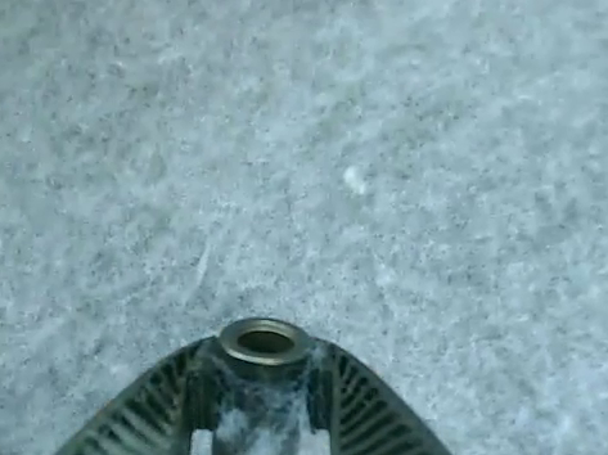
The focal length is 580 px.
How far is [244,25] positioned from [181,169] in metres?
0.051

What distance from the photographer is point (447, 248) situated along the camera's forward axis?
163mm

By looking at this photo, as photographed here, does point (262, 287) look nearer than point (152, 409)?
No

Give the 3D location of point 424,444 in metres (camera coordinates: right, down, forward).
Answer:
(0.019, 0.035, 0.093)

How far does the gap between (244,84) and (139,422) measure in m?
0.122

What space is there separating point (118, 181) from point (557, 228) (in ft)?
0.446

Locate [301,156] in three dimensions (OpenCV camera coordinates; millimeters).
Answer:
(-1, -22, 179)

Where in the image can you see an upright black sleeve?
[255,451]

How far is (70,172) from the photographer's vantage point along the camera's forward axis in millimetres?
200

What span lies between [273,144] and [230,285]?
46 millimetres

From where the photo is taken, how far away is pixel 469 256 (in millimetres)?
161

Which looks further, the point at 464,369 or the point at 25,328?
the point at 25,328

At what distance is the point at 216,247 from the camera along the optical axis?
0.181 m

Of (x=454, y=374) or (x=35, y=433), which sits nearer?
(x=454, y=374)

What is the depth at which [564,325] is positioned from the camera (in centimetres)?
15.2

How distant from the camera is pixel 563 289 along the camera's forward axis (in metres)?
0.154

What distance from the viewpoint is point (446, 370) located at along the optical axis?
158 mm

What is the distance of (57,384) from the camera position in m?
0.188
